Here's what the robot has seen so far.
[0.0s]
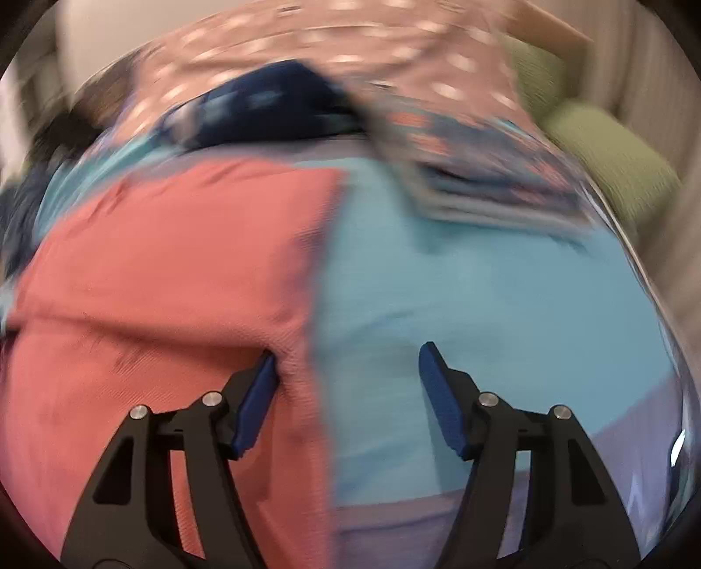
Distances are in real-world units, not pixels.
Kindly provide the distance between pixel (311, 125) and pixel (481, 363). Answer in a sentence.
distance from pixel (311, 125) to pixel (481, 363) is roughly 0.266 meters
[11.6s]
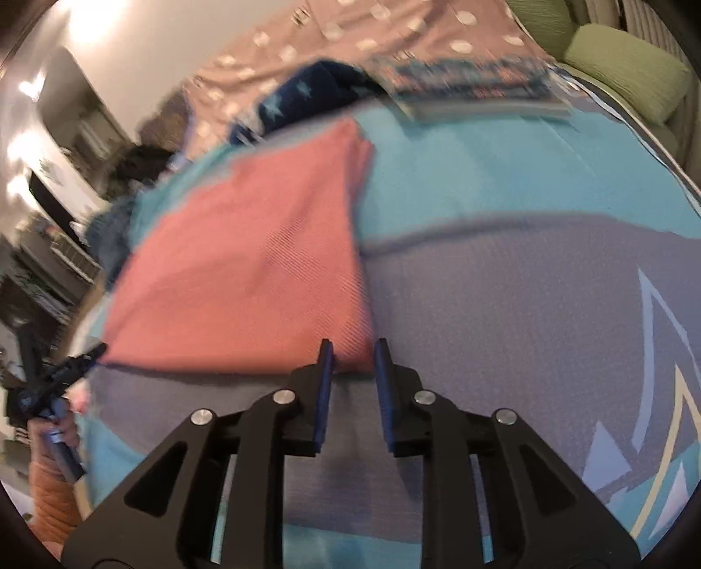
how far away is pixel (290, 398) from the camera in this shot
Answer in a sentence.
From the lens, pixel (290, 398) is about 0.074 meters away.
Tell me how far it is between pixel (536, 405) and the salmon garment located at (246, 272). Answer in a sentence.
The 3D distance between pixel (536, 405) and the salmon garment located at (246, 272) comes to 0.199 meters.
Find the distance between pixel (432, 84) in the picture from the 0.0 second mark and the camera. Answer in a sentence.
Measured from the camera, pixel (432, 84) in the picture from the 0.0 second mark is 0.608 meters away.
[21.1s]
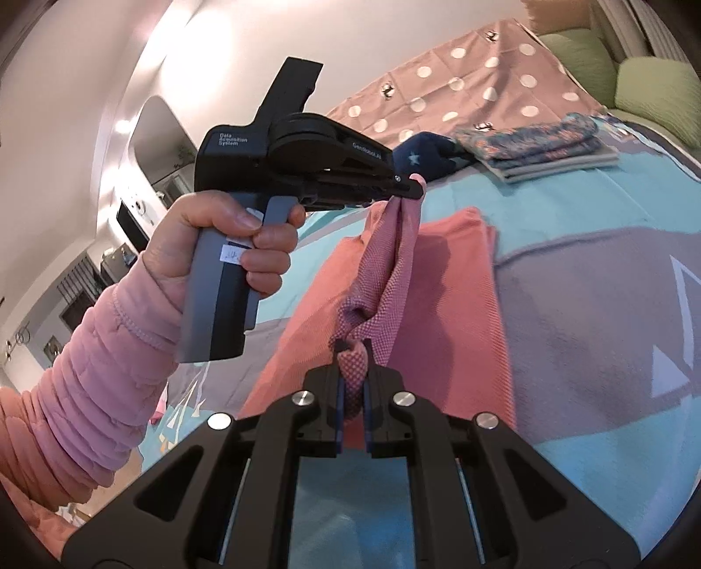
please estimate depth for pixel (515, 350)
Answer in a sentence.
In this image, the depth of pixel (515, 350) is roughly 0.140 meters.
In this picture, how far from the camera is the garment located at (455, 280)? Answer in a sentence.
Looking through the camera, the garment located at (455, 280) is about 0.203 meters away.
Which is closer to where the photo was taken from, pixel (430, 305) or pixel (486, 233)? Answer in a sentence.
Between pixel (430, 305) and pixel (486, 233), the one more in the foreground is pixel (430, 305).
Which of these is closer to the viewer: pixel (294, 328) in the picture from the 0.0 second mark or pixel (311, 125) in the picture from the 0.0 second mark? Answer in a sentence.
Of pixel (294, 328) in the picture from the 0.0 second mark and pixel (311, 125) in the picture from the 0.0 second mark, the lower depth value goes to pixel (294, 328) in the picture from the 0.0 second mark.
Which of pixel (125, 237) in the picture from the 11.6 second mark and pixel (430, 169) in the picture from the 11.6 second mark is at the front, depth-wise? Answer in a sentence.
From the camera's viewpoint, the closer of pixel (125, 237) in the picture from the 11.6 second mark and pixel (430, 169) in the picture from the 11.6 second mark is pixel (430, 169) in the picture from the 11.6 second mark.
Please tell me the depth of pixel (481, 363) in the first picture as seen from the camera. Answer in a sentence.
The distance from the camera to pixel (481, 363) in the first picture is 0.111 meters.
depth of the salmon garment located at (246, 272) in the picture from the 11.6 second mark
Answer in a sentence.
Relative to the camera, the salmon garment located at (246, 272) in the picture from the 11.6 second mark sits at a depth of 0.192 meters.
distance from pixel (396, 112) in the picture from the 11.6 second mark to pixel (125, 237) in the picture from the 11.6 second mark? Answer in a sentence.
Between pixel (396, 112) in the picture from the 11.6 second mark and pixel (125, 237) in the picture from the 11.6 second mark, the distance is 0.990 meters.
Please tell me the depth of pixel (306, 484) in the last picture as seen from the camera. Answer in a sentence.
The z-distance from the camera to pixel (306, 484) in the last picture is 0.138 meters.
